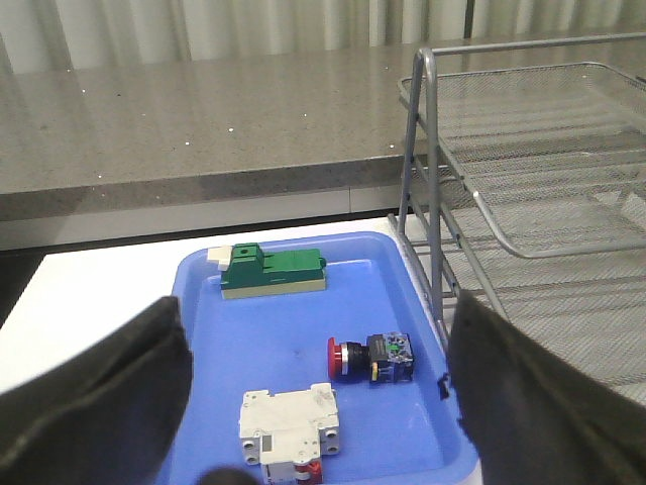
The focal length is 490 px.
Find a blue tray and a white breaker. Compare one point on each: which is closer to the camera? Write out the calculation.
Blue tray: at (260, 343), depth ≈ 50.3 cm
White breaker: at (288, 428), depth ≈ 37.8 cm
Comparison: 37.8 < 50.3
Closer to the camera: white breaker
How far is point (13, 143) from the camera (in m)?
0.75
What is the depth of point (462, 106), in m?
0.60
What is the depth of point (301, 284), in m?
0.56
